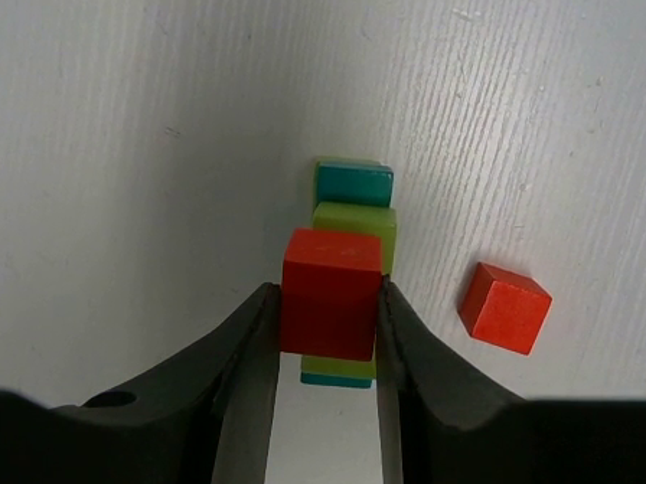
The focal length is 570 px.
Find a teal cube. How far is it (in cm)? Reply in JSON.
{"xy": [342, 182], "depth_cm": 18.2}
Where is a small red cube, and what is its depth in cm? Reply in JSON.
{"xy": [332, 268], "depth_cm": 13.8}
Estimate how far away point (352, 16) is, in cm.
21.7
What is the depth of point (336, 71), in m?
0.22
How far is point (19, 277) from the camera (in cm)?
24.0
